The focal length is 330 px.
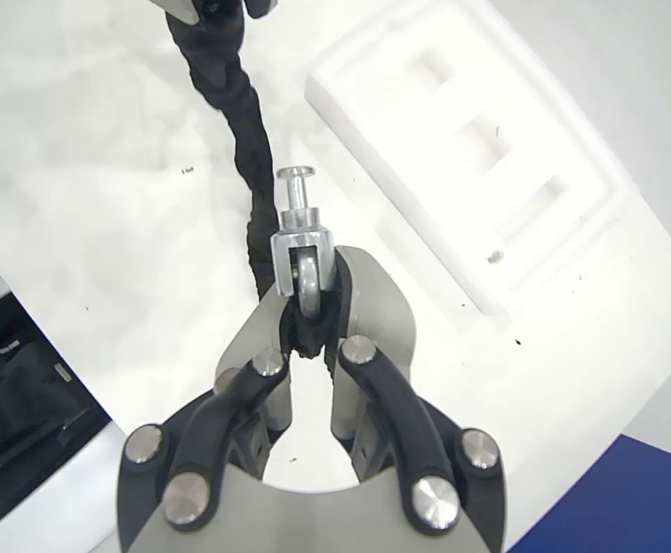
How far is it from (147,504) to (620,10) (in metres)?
1.81

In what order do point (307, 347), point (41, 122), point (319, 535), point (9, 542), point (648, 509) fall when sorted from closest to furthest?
point (319, 535), point (307, 347), point (41, 122), point (648, 509), point (9, 542)

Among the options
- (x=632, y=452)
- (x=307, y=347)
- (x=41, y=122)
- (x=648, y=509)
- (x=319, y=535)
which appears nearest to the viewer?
(x=319, y=535)

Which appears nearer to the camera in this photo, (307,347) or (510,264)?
(307,347)

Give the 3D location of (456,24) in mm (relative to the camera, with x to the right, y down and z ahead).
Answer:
(124, -259, 329)

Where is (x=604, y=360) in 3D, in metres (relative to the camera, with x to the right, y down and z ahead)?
(0.300, 0.094, 0.363)

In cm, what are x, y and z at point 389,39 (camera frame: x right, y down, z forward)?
(5.3, -23.6, 32.1)

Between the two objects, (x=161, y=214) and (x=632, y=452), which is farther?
(x=632, y=452)

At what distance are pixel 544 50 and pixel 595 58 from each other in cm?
20.2

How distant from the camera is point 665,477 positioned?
363 mm

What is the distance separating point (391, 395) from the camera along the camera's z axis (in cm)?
7.6

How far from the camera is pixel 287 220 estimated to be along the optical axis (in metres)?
0.12

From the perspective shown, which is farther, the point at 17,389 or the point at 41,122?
the point at 17,389

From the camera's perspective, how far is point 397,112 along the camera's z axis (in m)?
0.32

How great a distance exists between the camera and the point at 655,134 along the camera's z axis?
3.591 ft

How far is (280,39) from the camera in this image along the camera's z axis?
1.119 ft

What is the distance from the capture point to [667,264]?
0.38 meters

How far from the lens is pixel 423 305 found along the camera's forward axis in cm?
34.4

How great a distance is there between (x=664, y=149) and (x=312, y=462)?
1.54 metres

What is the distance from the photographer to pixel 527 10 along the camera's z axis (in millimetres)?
1061

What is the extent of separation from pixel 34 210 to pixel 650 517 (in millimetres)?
720

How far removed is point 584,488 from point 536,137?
17.03 inches

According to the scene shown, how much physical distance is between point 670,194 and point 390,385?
1.56 metres
